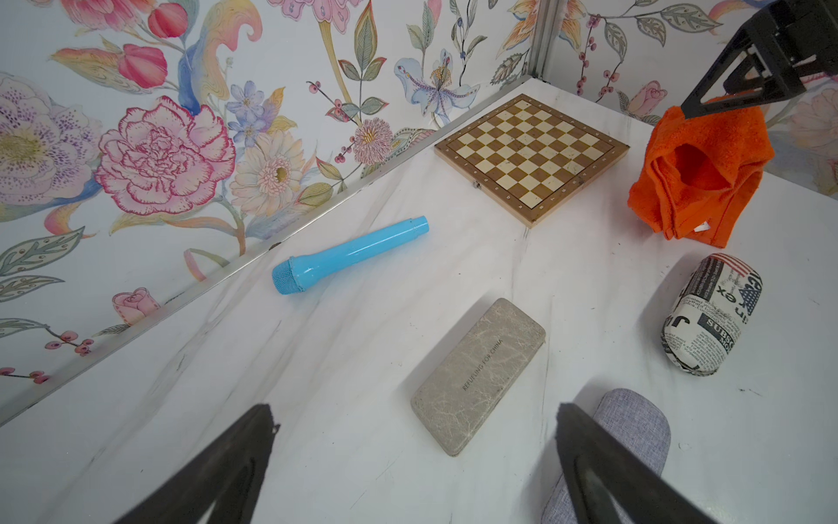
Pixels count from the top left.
1. I want to know the distance between the gripper fingertips and the orange cloth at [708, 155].
17.2 in
